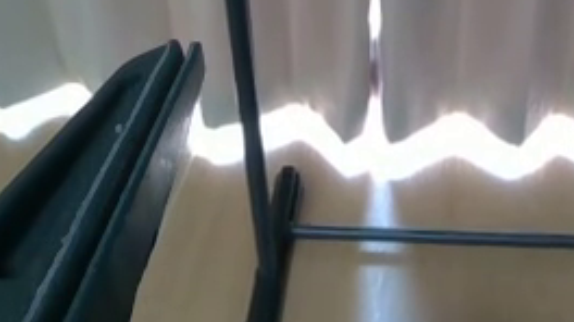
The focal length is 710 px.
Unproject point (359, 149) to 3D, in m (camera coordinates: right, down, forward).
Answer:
(0.115, -0.019, 1.106)

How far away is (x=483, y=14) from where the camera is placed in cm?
94.2

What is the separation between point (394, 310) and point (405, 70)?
0.335 m

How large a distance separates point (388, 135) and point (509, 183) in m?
0.200

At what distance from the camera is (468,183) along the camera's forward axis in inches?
40.94

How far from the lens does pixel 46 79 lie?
1213 mm

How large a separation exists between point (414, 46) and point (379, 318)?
0.373 meters

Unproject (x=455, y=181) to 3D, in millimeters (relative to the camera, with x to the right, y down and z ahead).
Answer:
(253, 31, 1046)

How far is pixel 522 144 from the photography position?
105.5 centimetres

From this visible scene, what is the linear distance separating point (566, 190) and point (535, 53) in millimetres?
217

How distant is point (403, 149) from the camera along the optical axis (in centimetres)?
109.8

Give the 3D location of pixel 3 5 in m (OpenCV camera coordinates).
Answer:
(-0.416, -0.235, 1.109)

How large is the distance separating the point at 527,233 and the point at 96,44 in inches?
27.78

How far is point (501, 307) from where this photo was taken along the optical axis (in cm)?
89.0

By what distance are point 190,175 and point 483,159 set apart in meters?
0.444

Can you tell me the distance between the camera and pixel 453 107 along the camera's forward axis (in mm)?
1070

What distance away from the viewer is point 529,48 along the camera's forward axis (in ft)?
3.083

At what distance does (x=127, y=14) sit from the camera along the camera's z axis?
3.529 ft
